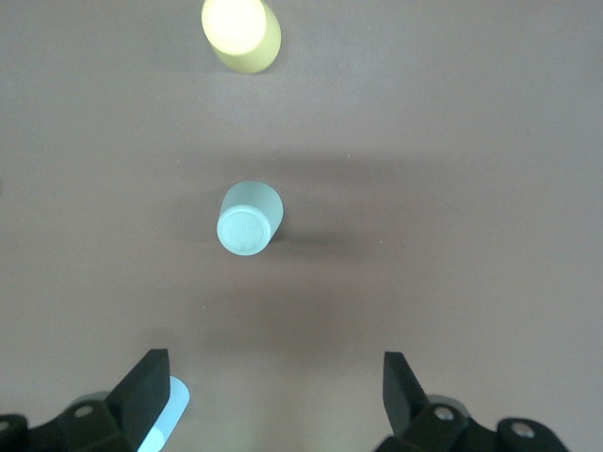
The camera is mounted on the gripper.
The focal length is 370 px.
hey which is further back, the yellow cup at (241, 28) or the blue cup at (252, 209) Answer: blue cup
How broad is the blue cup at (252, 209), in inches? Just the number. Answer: 2.5
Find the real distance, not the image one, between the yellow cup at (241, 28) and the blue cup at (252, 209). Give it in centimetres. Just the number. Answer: 16.6
